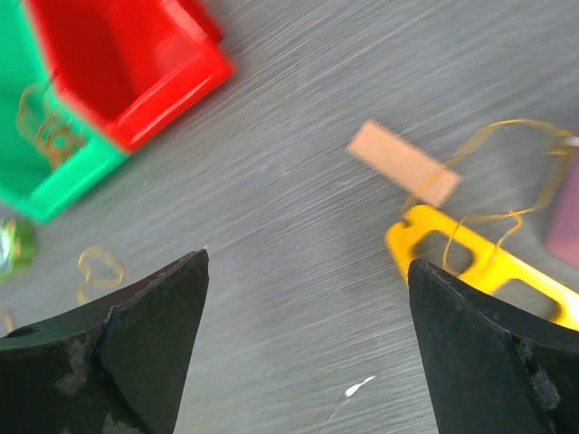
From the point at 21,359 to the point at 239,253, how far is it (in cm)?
26.5

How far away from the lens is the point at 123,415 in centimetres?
8.8

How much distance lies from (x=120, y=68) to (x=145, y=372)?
0.363 m

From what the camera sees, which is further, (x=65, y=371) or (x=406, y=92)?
(x=406, y=92)

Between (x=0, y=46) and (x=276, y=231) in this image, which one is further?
(x=0, y=46)

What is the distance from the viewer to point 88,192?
404 millimetres

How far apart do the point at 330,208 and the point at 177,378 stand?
19.0 centimetres

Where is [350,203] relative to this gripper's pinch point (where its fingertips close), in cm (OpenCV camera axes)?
(3.8, -2.7, 13.6)

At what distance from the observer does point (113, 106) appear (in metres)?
0.348

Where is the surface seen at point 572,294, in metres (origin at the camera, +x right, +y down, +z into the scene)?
(0.160, 0.044, 0.209)

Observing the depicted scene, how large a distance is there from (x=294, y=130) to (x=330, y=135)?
1.22 inches

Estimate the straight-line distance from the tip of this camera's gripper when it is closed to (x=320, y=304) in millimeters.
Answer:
149

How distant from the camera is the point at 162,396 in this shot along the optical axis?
0.110 metres

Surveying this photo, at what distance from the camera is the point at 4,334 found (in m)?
0.446

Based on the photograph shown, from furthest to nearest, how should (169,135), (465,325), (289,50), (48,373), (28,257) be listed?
1. (28,257)
2. (169,135)
3. (289,50)
4. (465,325)
5. (48,373)

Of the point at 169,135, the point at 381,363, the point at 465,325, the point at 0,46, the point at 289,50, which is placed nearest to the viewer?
the point at 465,325

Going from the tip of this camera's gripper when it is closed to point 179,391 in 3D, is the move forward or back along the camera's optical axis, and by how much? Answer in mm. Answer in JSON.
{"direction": "back", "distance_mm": 24}

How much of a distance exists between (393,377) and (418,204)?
0.120m

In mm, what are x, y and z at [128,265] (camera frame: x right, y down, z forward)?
(-149, 45, 374)

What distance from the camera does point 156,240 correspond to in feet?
1.185

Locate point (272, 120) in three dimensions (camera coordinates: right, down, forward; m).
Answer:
(-0.013, -0.078, 0.318)

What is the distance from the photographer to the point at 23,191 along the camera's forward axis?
374 millimetres

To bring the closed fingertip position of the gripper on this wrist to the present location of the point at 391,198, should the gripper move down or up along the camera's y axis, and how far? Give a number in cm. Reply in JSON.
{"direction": "up", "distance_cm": 3.0}

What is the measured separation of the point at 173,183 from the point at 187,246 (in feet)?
0.194

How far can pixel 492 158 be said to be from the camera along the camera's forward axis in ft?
0.804

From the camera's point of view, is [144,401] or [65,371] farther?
[144,401]

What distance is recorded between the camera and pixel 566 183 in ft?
0.736
